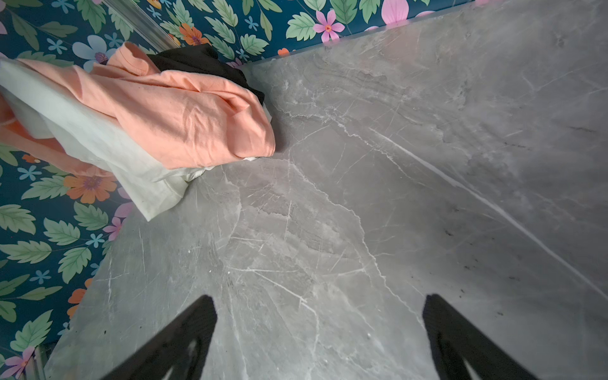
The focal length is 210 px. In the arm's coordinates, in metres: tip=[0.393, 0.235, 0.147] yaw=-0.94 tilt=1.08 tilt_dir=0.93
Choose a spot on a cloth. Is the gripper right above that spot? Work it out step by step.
Cloth: at (197, 120)
Going straight down, the gripper lands at: (382, 311)
Offset right in the picture ≈ -0.196 m
Offset up in the picture ≈ 0.219 m
Picture right, in the arm's axes = (cos(yaw), sin(yaw)) = (cos(-0.94), sin(-0.94)) = (0.590, -0.808)
Picture up, in the arm's axes = (-sin(yaw), cos(yaw)) = (0.808, 0.590)
Move = offset right * picture right + offset up * picture up = -0.196 * (0.590, -0.808) + 0.219 * (0.808, 0.590) = (0.061, 0.288) m
Goal = tip + move = (0.393, 0.235) + (0.061, 0.288) = (0.454, 0.523) m
Distance to move = sqrt(0.061^2 + 0.288^2) = 0.294 m
Lined up (within 0.02 m)? 0.294 >= 0.02, so no
